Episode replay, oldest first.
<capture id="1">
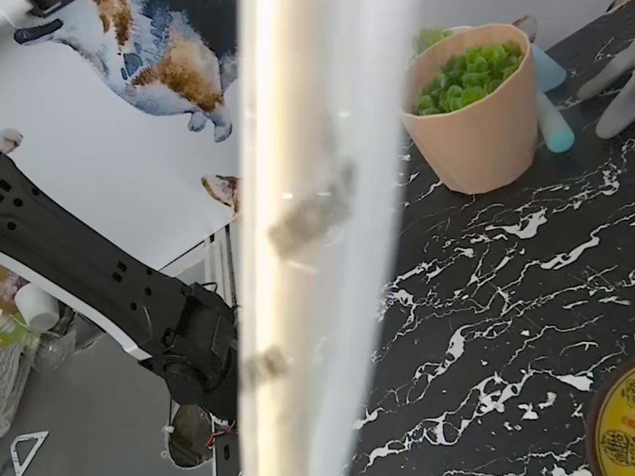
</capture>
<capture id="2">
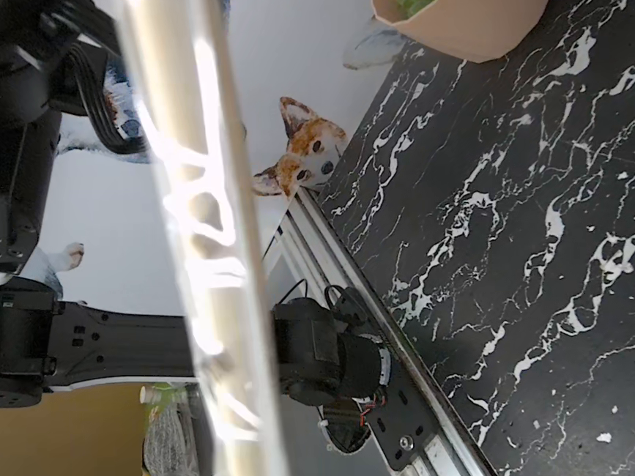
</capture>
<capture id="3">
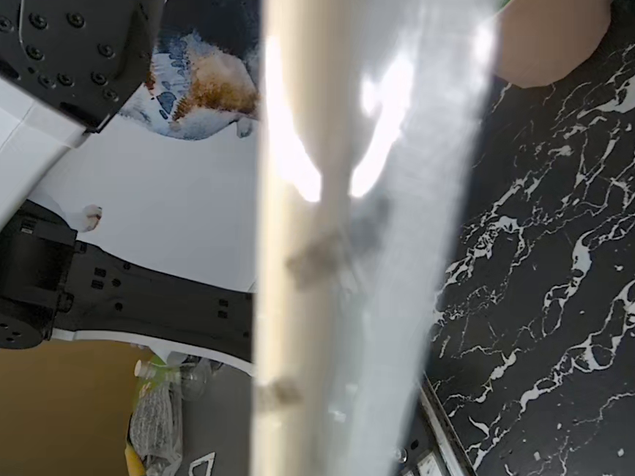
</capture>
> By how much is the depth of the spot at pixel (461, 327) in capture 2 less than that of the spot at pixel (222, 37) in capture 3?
117 millimetres
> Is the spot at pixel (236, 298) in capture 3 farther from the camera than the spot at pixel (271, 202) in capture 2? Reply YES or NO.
NO
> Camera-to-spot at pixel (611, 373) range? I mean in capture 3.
Around 380 millimetres
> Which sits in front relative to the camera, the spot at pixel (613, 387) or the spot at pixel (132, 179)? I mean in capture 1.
The spot at pixel (613, 387)
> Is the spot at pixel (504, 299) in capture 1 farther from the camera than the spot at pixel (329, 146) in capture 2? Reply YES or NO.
NO
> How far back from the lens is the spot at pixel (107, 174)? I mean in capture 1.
Around 695 millimetres
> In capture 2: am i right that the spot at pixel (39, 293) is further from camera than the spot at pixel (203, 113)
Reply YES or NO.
YES
